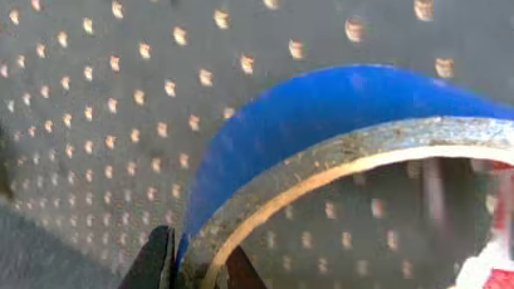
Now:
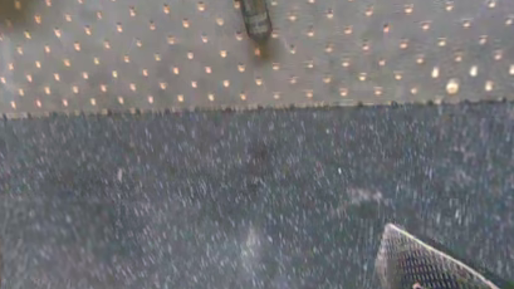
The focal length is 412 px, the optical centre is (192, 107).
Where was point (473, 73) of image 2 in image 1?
out of view
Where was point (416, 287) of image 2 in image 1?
on the gripper
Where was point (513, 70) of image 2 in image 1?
out of view
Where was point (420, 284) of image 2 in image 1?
on the gripper
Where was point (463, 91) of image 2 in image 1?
out of view
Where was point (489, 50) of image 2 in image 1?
out of view
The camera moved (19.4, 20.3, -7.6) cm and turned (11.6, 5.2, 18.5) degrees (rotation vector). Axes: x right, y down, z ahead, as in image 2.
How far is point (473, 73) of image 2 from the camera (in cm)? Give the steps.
Same point in image 1: out of view, so can't triangulate
Depth ≈ 30.7 cm
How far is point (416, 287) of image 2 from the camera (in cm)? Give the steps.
Same point in image 1: it moves with the camera, so can't triangulate
Depth ≈ 8.2 cm
